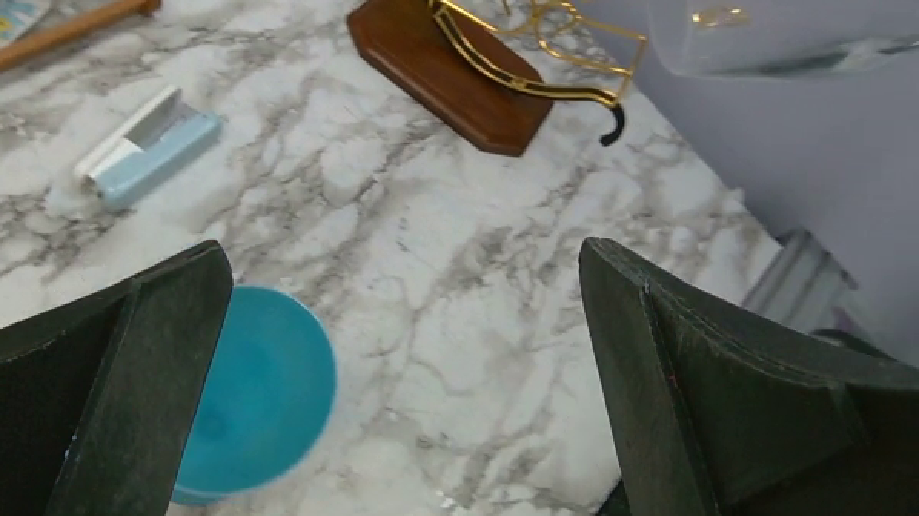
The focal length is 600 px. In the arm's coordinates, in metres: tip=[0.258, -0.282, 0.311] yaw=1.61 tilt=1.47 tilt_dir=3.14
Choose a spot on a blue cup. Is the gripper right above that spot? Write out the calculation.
Blue cup: at (292, 361)
Going straight down, the gripper lands at: (252, 432)
Error right in the picture ~ 0.005 m
Error up in the picture ~ 0.019 m
Picture right, in the arm's axes = (cos(yaw), sin(yaw)) = (cos(1.61), sin(1.61)) = (-0.039, 0.999)
Picture up, in the arm's axes = (-sin(yaw), cos(yaw)) = (-0.999, -0.039)
Move = error right * picture right + error up * picture up = 0.005 * (-0.039, 0.999) + 0.019 * (-0.999, -0.039) = (-0.019, 0.004) m
Target = tip + move = (0.258, -0.282) + (-0.019, 0.004) = (0.239, -0.278) m
Length of the move = sqrt((-0.019)**2 + 0.004**2) = 0.019 m
Lined up (within 0.02 m)? 0.019 < 0.02, so yes
